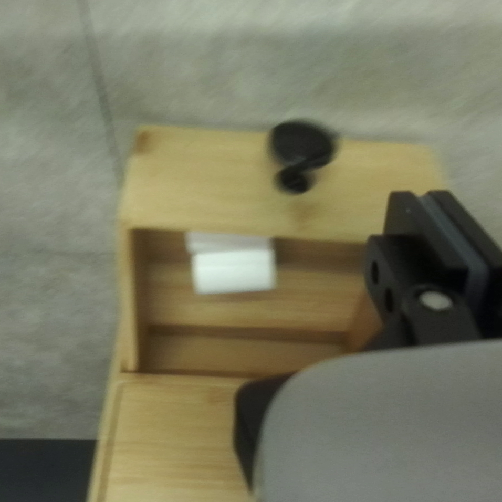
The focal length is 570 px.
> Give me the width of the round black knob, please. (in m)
About 0.027 m.
